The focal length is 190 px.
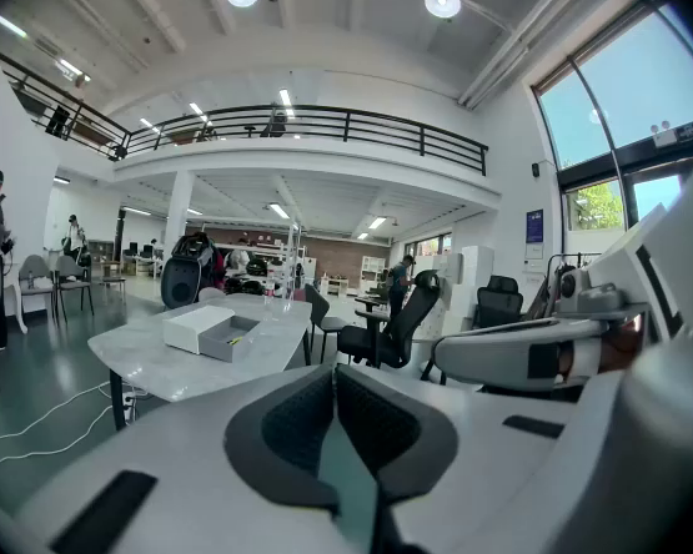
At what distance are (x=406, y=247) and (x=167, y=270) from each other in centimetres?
586.6

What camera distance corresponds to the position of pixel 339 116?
100.70 inches

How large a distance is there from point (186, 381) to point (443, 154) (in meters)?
3.920

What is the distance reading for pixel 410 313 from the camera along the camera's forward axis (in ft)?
4.901

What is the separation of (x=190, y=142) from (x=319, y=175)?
2707 millimetres

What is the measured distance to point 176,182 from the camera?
7.289 feet

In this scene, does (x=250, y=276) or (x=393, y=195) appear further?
(x=393, y=195)

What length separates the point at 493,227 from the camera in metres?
2.803

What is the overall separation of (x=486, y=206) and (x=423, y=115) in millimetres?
1910

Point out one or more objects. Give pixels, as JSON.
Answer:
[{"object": "box", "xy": [234, 337]}]

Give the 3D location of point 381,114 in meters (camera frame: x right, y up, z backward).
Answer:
(0.627, 2.702, -2.544)

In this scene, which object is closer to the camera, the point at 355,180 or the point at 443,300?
the point at 355,180

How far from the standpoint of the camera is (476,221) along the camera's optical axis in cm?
324.9

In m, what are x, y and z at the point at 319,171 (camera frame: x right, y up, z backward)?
(-0.372, 1.501, -2.441)

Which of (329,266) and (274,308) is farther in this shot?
(329,266)

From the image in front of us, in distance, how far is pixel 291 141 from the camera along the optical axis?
2273 millimetres

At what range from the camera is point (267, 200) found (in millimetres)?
4315

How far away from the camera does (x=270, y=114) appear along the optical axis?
2.503 m
